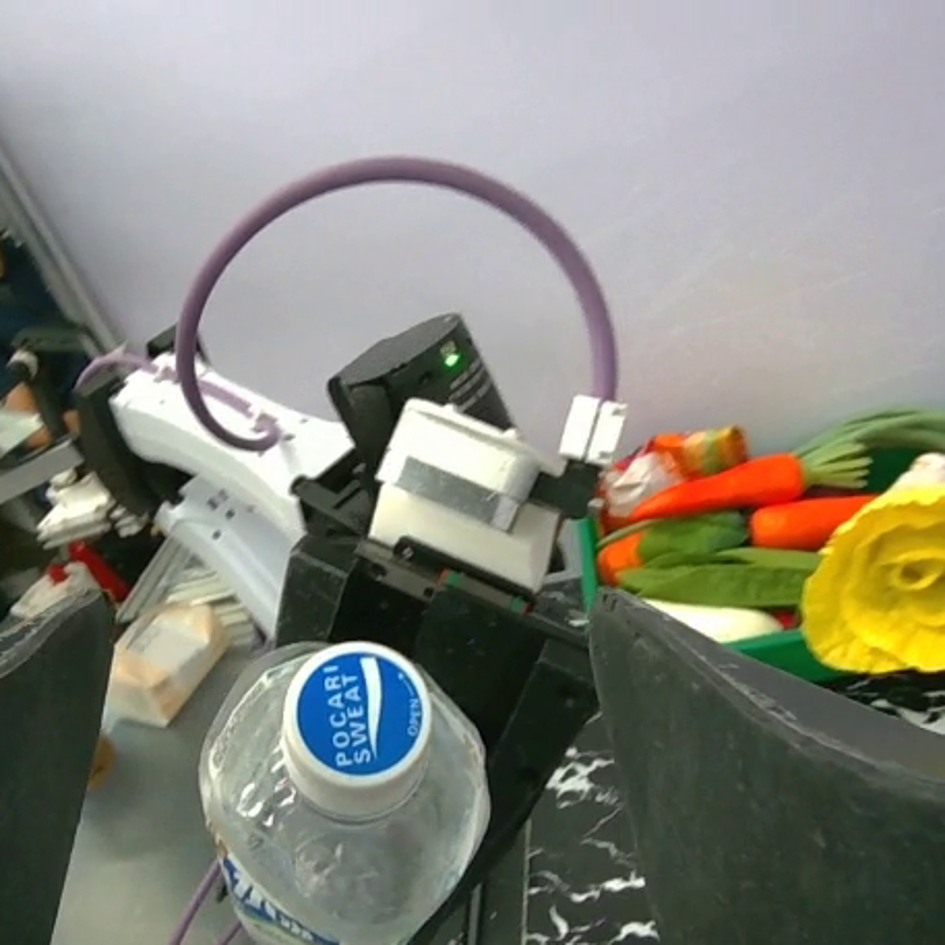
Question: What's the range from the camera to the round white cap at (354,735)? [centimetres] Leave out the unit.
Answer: 15.9

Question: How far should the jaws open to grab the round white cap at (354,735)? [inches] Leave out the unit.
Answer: 1.1

